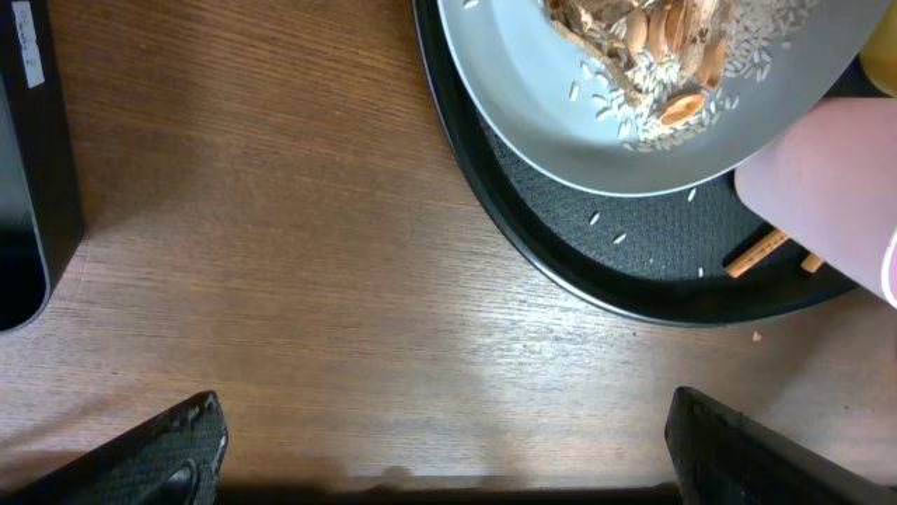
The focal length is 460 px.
**Question:** Estimate the straight-line distance from the gripper tips to the shallow black tray at pixel [634, 278].
**Answer:** The gap is 18.3 centimetres.

